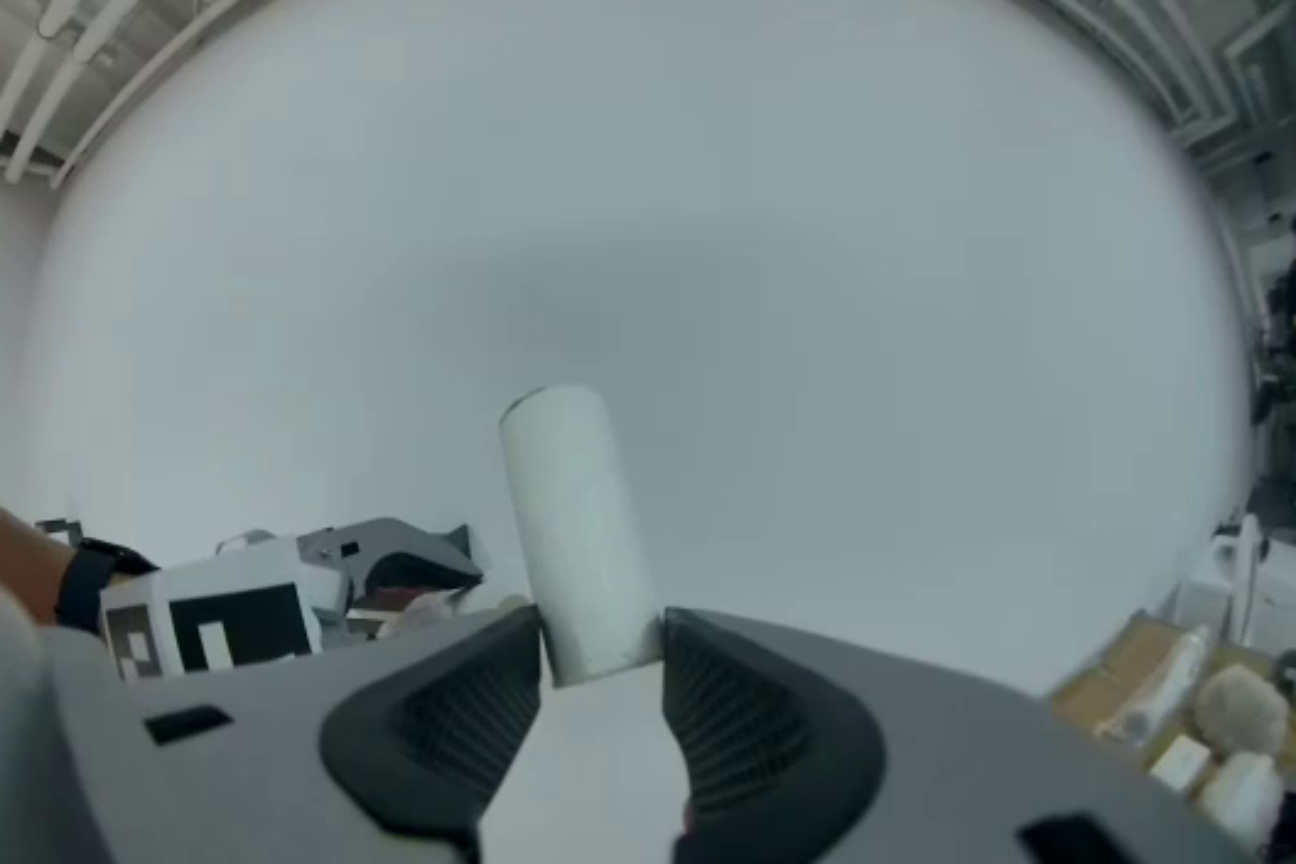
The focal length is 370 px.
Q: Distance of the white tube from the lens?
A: Roughly 4.4 inches.
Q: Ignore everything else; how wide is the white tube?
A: Roughly 1.5 inches.
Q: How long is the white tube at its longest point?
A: Roughly 3.7 inches.
